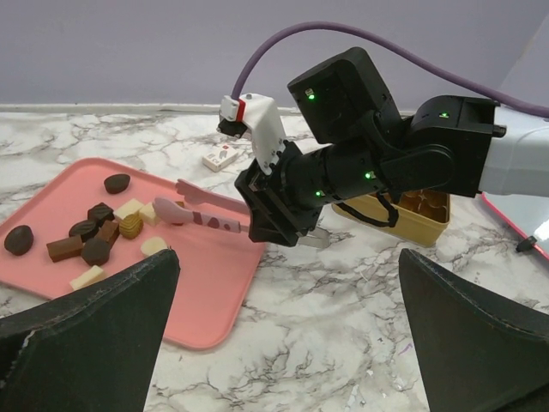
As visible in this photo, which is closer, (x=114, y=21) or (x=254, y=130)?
(x=254, y=130)

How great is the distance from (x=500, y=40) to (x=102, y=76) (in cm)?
86.5

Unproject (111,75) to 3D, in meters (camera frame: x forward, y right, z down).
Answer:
(0.678, -0.284, -0.230)

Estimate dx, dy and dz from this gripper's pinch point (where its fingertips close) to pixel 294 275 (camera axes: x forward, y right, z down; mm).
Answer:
(356, 23, 75)

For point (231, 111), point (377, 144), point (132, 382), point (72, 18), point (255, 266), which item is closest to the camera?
point (132, 382)

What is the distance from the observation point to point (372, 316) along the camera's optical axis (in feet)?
1.578

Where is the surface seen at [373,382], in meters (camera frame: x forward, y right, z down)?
(0.420, 0.115, 0.205)

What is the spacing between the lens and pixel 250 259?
1.671 feet

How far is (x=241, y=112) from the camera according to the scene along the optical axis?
1.131ft

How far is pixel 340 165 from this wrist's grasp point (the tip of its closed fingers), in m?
0.203

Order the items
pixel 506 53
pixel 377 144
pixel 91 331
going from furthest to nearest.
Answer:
pixel 506 53, pixel 377 144, pixel 91 331

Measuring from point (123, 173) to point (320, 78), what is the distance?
0.371m

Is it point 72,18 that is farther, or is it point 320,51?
point 320,51

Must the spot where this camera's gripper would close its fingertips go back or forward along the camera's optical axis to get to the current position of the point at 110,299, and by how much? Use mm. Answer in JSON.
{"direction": "back", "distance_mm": 50}

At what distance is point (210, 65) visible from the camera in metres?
0.709

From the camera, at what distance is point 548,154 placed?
0.252m

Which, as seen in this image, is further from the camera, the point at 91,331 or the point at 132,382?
the point at 132,382

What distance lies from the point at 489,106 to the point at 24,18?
65.2 centimetres

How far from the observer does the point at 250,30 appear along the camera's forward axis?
676 millimetres

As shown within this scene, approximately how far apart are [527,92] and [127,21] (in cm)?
90.6

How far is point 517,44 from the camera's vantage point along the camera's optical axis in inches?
33.56

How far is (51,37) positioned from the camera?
61.2 cm

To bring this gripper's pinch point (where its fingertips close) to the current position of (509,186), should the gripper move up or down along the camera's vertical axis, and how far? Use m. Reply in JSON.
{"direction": "up", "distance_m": 0.036}

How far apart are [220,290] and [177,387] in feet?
0.394

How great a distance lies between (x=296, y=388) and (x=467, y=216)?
45.6 cm

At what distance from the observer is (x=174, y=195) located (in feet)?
1.859

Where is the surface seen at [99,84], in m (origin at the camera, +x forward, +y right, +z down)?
(0.685, -0.308, -0.215)
